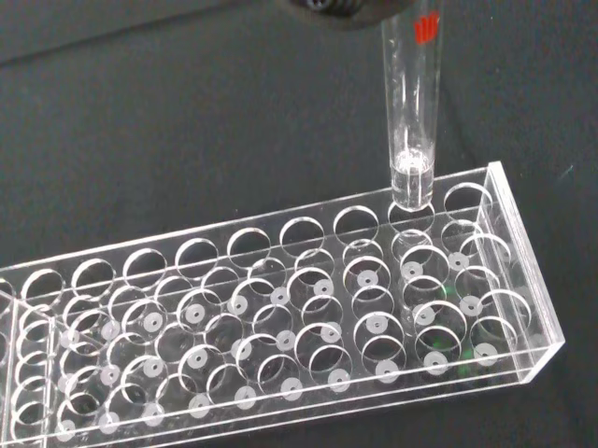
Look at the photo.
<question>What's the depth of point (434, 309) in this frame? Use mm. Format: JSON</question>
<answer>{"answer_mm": 288}</answer>
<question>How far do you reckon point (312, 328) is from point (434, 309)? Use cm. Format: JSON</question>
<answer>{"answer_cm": 6.3}</answer>
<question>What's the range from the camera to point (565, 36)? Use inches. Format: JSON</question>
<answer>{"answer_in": 14.0}</answer>
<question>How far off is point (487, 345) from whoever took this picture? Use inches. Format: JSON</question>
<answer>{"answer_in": 10.9}</answer>
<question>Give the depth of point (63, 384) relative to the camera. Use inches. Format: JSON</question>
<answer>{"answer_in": 12.0}</answer>
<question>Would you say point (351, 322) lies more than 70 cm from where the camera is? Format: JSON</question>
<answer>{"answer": false}</answer>
